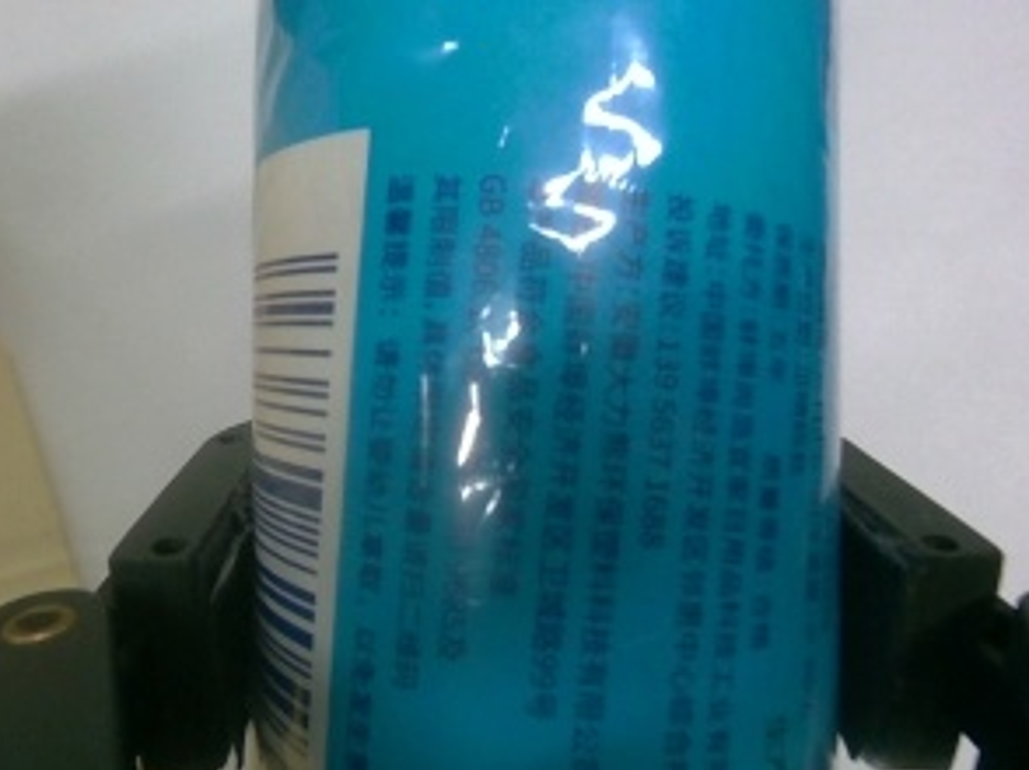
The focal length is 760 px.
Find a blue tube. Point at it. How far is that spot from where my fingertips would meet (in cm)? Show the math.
Where the fingertips would meet: pixel (509, 471), depth ≈ 11.4 cm
Blue tube: pixel (544, 439), depth ≈ 6.0 cm
Ahead = object depth − fingertip depth = 6.0 − 11.4 = -5.4 cm
Right of the fingertips ≈ -0.2 cm
Down from the fingertips ≈ -0.6 cm
Straight-line distance = √(ahead² + right² + down²) = √((-5.4)² + (-0.2)² + (-0.6)²) = 5.4 cm
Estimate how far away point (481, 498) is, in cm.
6.0
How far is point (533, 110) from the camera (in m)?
0.060
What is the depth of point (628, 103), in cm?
6.0
